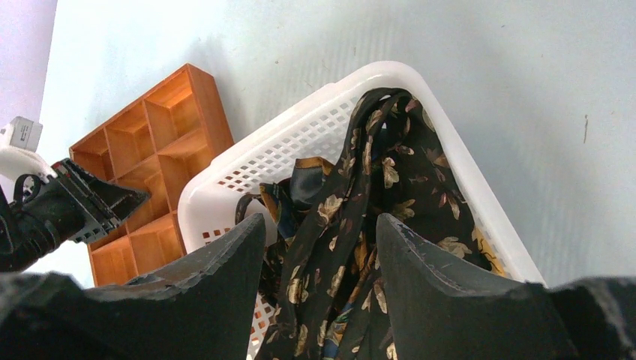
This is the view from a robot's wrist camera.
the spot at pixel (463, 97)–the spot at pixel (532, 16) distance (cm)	9.7
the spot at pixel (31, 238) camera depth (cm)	32.6
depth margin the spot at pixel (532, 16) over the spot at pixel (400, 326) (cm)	20.5
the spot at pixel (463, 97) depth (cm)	32.8
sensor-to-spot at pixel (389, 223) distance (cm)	12.3
